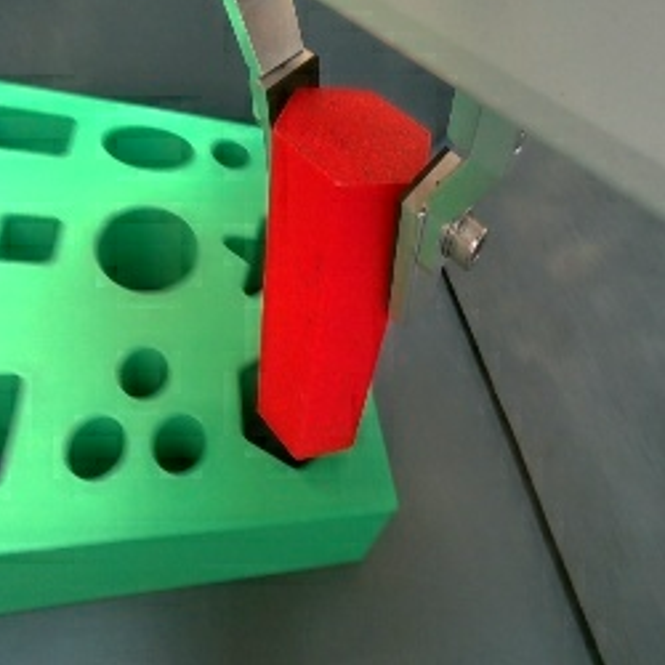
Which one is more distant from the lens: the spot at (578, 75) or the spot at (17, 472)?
The spot at (17, 472)
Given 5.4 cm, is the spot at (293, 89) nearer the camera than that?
Nope
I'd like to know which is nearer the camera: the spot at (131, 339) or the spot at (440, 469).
The spot at (131, 339)
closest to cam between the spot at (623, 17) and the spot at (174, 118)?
The spot at (623, 17)
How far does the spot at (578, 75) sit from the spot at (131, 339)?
18.6 cm
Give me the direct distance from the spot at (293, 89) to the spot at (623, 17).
9.7 cm
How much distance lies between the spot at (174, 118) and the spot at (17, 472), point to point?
20.7 cm
